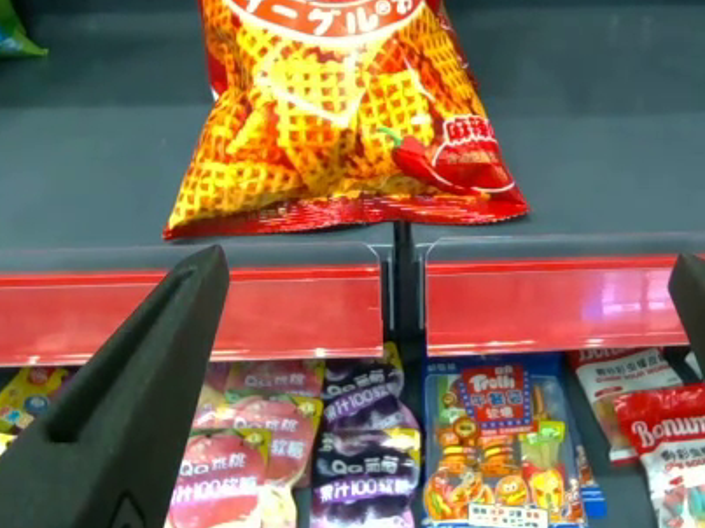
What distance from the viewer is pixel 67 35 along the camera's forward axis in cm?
44.7

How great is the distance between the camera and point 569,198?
10.45 inches

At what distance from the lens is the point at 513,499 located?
0.554m

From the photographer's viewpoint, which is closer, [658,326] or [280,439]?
[658,326]

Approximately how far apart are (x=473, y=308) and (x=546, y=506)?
1.323 feet

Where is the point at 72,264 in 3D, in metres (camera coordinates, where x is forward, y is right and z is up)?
(0.260, -0.120, -0.001)

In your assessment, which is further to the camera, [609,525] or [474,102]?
[609,525]

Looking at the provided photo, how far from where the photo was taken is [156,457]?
8.9 cm

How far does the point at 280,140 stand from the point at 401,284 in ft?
0.252

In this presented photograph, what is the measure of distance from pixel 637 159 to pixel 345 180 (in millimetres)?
160

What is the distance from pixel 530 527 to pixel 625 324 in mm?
380

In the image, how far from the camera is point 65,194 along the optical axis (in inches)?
11.63

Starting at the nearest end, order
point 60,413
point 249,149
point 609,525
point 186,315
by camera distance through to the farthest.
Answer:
1. point 60,413
2. point 186,315
3. point 249,149
4. point 609,525

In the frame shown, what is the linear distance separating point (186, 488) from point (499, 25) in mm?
530

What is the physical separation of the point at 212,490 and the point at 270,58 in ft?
1.671

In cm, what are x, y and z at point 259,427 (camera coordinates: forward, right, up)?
(65.4, -10.4, -18.6)

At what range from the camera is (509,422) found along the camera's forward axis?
0.613 meters

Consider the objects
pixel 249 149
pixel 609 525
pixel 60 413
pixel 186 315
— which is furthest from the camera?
pixel 609 525

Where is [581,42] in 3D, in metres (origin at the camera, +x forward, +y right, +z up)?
(0.403, 0.164, 0.158)

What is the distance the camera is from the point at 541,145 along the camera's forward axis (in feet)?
0.990

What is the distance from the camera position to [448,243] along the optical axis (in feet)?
0.803

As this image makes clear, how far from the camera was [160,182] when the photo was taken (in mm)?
299
